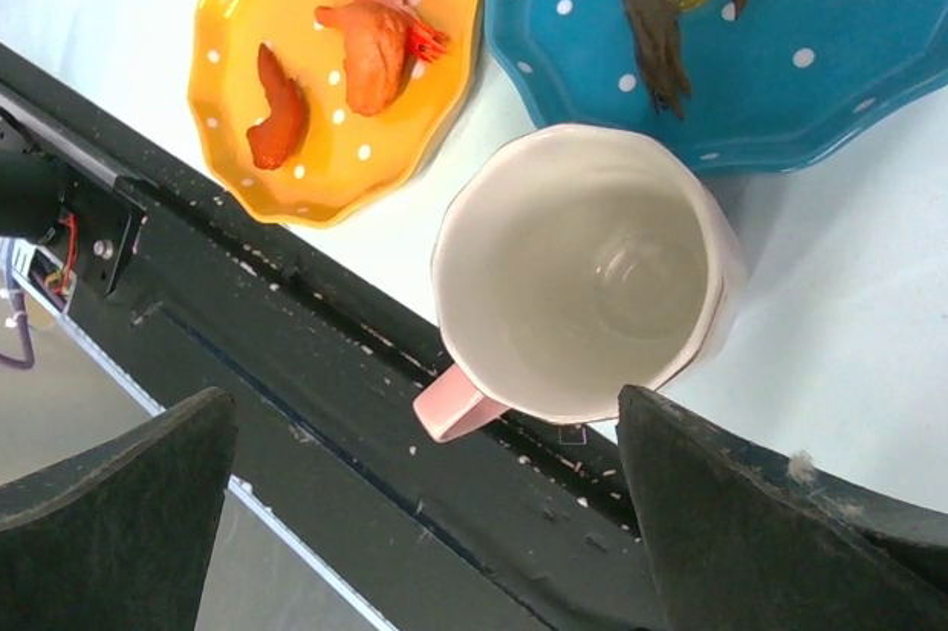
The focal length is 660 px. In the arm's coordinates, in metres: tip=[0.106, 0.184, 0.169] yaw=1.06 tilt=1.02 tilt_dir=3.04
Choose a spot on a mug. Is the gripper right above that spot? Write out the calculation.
Mug: pixel (575, 274)
Where the gripper would land: (524, 389)
Offset right in the image ≈ -0.010 m, ignoring height (the point only appears right of the landing spot because of the viewpoint)
Offset up in the image ≈ 0.040 m
Image right, in the arm's axes = (cos(yaw), sin(yaw)) = (cos(1.06), sin(1.06)) = (0.489, 0.872)
Image up, in the arm's axes = (-sin(yaw), cos(yaw)) = (-0.872, 0.489)
Move = offset right × image right + offset up × image up = -0.010 × (0.489, 0.872) + 0.040 × (-0.872, 0.489) = (-0.040, 0.011) m
Goal = tip + move = (0.106, 0.184) + (-0.040, 0.011) = (0.066, 0.195) m
Length of the move = √((-0.040)² + 0.011²) = 0.041 m
Lined up (within 0.02 m)? 0.041 ≥ 0.02, so no
